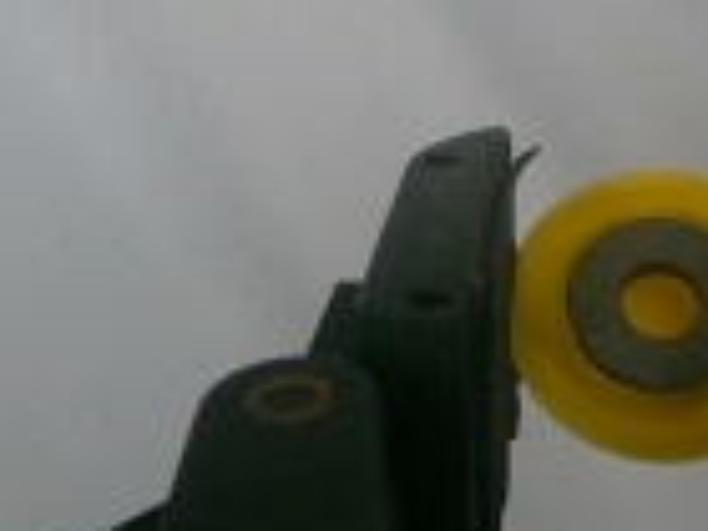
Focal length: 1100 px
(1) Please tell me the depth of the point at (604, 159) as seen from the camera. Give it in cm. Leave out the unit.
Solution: 17.8
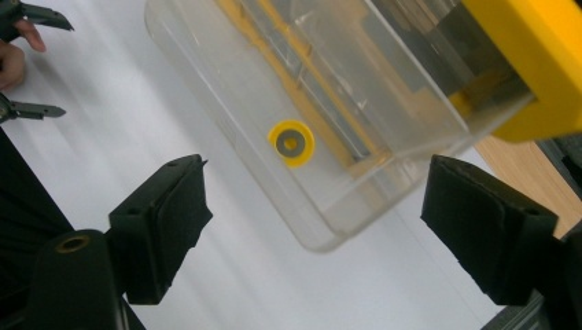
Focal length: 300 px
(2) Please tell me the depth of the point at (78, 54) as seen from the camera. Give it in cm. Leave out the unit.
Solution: 39.4
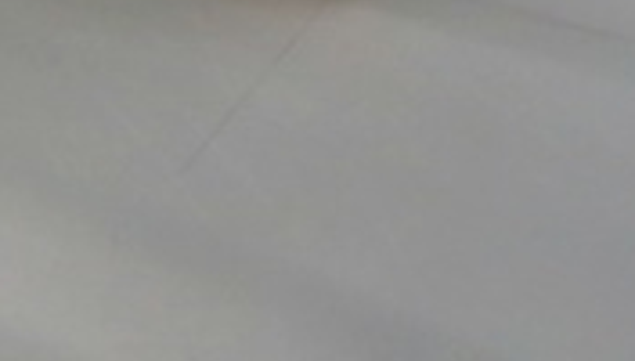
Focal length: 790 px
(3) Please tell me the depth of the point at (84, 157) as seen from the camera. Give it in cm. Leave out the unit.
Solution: 20.7
